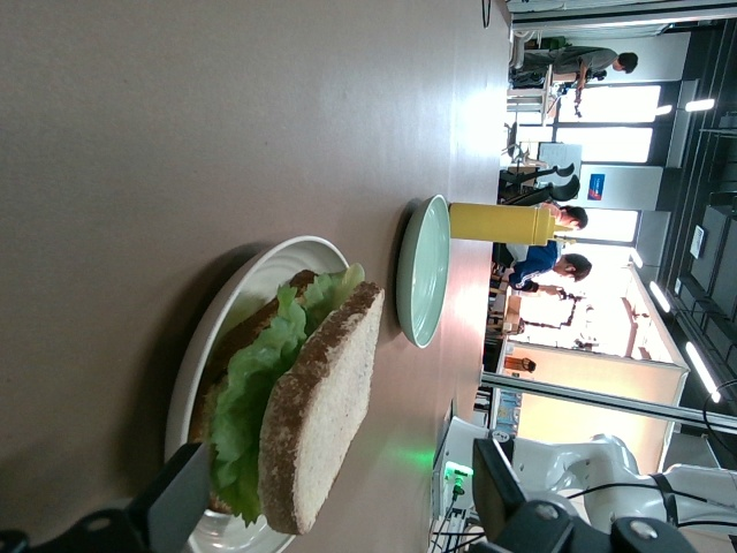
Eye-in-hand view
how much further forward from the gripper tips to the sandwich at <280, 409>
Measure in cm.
3.6
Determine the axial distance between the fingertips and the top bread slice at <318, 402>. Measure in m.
0.046
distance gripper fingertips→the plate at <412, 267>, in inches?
13.5
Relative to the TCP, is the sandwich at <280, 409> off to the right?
no
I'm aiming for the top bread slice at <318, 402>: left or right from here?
left
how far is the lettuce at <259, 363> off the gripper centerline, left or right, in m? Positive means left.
0.044
